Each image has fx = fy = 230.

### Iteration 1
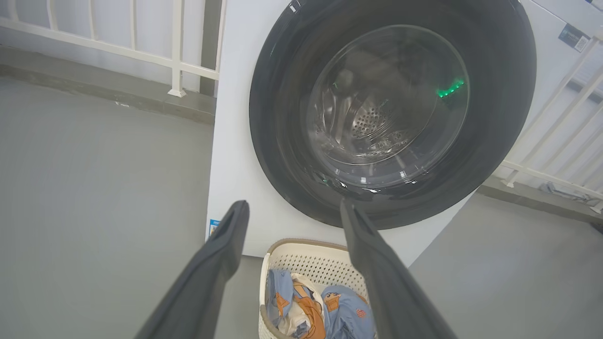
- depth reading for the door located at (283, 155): 41.6 cm

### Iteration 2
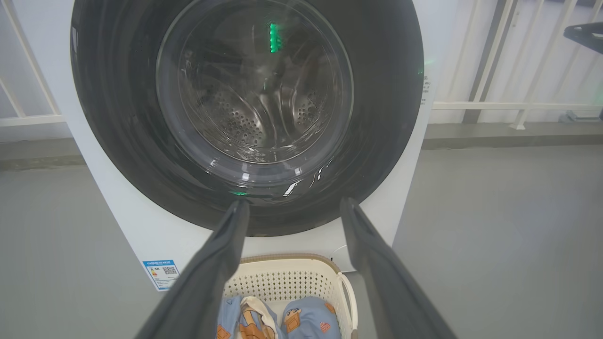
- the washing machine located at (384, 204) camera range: 48.9 cm
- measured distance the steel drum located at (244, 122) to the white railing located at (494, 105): 149.2 cm
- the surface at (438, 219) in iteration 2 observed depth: 80.0 cm
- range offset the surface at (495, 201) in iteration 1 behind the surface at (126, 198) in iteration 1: 78.4 cm

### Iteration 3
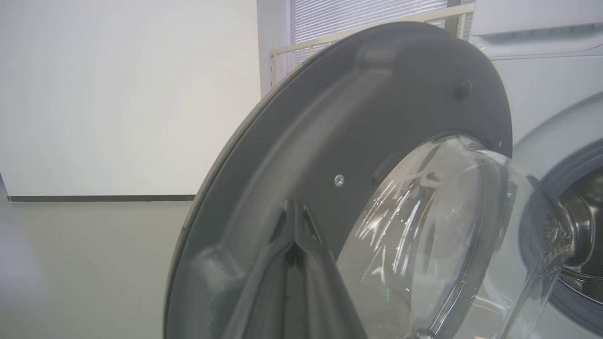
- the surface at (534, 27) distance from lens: 28.8 cm
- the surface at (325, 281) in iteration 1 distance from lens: 60.4 cm
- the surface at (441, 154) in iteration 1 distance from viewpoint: 46.3 cm
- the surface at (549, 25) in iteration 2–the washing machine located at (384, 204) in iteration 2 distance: 139.7 cm
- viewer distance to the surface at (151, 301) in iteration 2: 54.6 cm
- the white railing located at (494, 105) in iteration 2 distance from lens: 127.2 cm
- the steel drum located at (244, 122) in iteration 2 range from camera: 42.3 cm
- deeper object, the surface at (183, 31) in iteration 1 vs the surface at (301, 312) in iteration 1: the surface at (183, 31) in iteration 1
